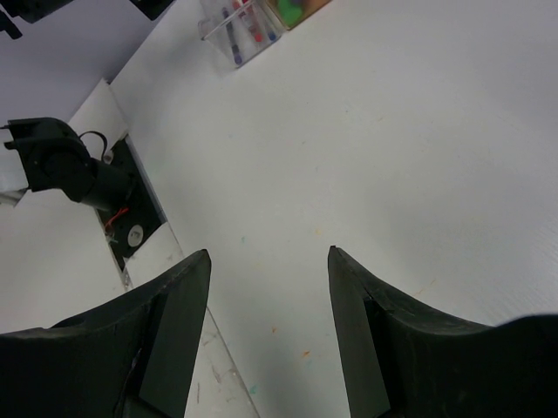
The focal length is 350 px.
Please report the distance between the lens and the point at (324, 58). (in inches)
14.8 in.
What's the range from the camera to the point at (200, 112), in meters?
0.466 m.
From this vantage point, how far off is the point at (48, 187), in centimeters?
39.3 cm.
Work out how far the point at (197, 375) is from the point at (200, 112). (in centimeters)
32.4 cm.
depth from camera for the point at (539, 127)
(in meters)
0.250 m.
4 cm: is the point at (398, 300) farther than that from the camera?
Yes.
